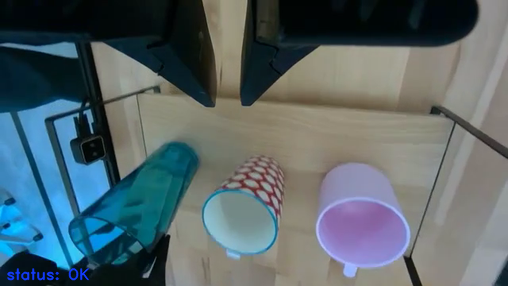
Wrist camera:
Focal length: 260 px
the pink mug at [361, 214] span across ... 8.4 cm
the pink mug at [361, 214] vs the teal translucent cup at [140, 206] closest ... the teal translucent cup
